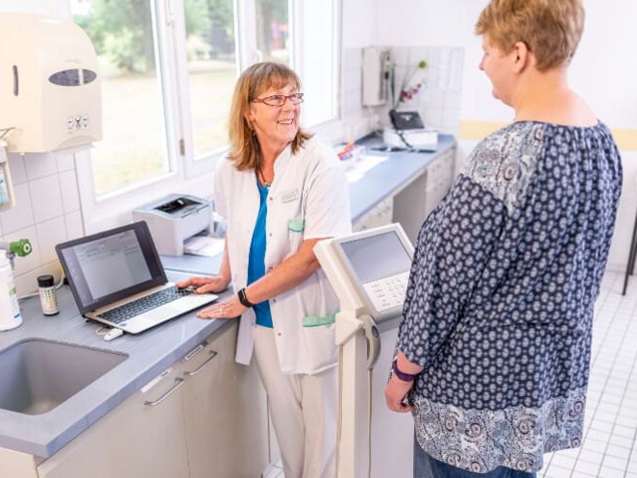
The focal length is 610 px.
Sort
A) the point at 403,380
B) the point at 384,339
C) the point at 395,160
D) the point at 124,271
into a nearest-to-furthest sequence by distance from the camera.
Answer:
the point at 403,380, the point at 384,339, the point at 124,271, the point at 395,160

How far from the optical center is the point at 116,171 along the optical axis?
780 cm

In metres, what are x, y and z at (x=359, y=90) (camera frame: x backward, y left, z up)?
(-4.72, -0.32, 1.15)

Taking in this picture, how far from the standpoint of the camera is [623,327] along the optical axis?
11.9ft

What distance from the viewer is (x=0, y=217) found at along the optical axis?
197cm

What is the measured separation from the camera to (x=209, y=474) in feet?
6.58

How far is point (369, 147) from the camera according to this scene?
4.57 meters

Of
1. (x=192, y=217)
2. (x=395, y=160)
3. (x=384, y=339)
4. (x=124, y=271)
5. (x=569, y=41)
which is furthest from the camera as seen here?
(x=395, y=160)

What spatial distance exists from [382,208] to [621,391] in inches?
61.9

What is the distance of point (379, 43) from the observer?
4.91m

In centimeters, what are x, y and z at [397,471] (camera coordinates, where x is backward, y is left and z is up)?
(-190, -25, -73)

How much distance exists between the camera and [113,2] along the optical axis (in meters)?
8.54

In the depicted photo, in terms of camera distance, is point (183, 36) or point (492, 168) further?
point (183, 36)

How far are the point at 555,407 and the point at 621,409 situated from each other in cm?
176

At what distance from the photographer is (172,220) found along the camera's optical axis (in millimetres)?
2407

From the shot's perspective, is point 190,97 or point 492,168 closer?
point 492,168

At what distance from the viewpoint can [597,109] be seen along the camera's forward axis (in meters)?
4.27

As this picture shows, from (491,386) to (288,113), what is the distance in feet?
3.34

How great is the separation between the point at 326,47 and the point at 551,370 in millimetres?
3448

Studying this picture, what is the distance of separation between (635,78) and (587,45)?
398 mm

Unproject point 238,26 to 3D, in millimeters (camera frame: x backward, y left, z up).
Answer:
(-3220, 417, 1115)

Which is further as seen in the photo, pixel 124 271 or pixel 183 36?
pixel 183 36

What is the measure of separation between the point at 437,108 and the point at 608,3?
1.40 metres
